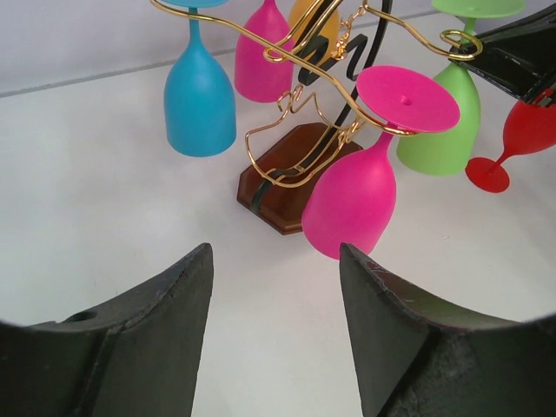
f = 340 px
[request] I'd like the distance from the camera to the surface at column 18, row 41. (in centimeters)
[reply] That's 55.4cm.
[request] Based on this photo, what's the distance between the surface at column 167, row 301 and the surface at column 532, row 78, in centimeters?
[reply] 36.7cm or so.
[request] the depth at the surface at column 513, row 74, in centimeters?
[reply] I'd estimate 31.1cm.
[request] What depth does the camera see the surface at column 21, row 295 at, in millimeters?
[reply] It's about 403mm away.
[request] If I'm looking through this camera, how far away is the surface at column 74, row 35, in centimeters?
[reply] Roughly 58.2cm.
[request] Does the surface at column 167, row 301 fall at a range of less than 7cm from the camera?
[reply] No
